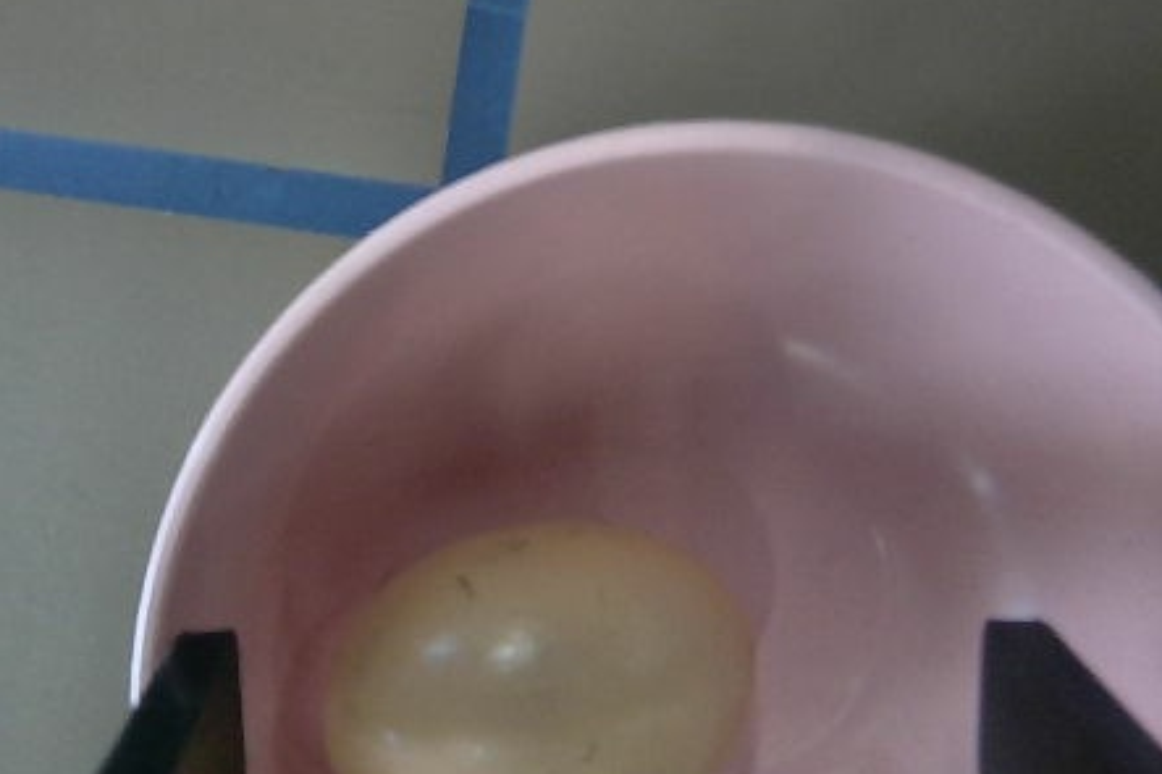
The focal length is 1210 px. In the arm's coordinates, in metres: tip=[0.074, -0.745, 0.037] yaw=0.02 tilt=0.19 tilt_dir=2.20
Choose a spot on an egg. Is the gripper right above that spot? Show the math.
Egg: at (541, 686)
Where the gripper would land: (599, 653)
Gap right in the picture ≈ -0.008 m
Gap up in the picture ≈ -0.004 m
Picture right, in the arm's axes = (cos(yaw), sin(yaw)) = (cos(0.02), sin(0.02)) = (1.000, 0.020)
Picture up, in the arm's axes = (-sin(yaw), cos(yaw)) = (-0.020, 1.000)
Move = gap right × picture right + gap up × picture up = -0.008 × (1.000, 0.020) + (-0.004) × (-0.020, 1.000) = (-0.008, -0.004) m
New position = tip + move = (0.074, -0.745) + (-0.008, -0.004) = (0.066, -0.749) m
Distance to move = √((-0.008)² + (-0.004)²) = 0.009 m
Lined up (within 0.02 m)? 0.009 < 0.02, so yes
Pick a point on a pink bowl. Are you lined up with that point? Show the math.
Pink bowl: at (817, 358)
Where the gripper would land: (599, 653)
Gap right in the picture ≈ 0.032 m
Gap up in the picture ≈ 0.038 m
Picture right, in the arm's axes = (cos(yaw), sin(yaw)) = (cos(0.02), sin(0.02)) = (1.000, 0.020)
Picture up, in the arm's axes = (-sin(yaw), cos(yaw)) = (-0.020, 1.000)
Move = gap right × picture right + gap up × picture up = 0.032 × (1.000, 0.020) + 0.038 × (-0.020, 1.000) = (0.031, 0.039) m
New position = tip + move = (0.074, -0.745) + (0.031, 0.039) = (0.105, -0.706) m
Distance to move = √(0.031² + 0.039²) = 0.050 m
Lined up (within 0.02 m)? 0.050 ≥ 0.02, so no
